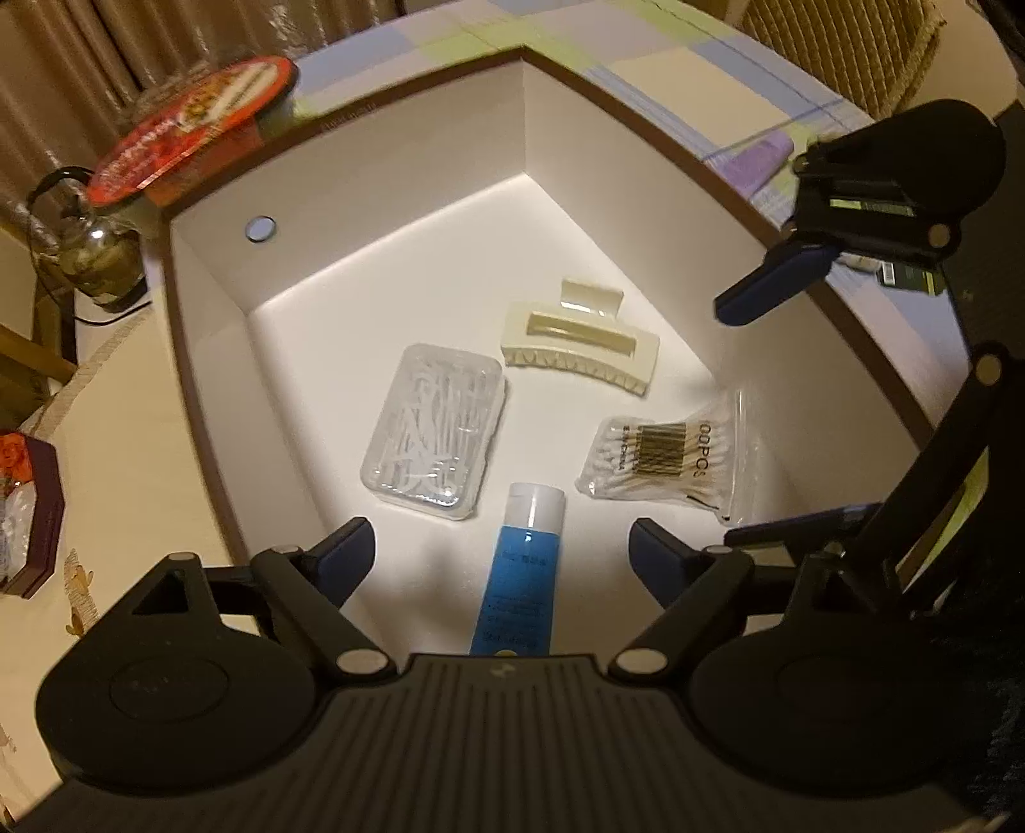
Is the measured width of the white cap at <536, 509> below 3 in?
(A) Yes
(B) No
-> (A)
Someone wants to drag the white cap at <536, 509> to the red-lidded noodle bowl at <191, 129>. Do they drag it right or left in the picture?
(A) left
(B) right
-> (A)
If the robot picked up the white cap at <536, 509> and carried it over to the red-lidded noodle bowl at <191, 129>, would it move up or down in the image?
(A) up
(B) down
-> (A)
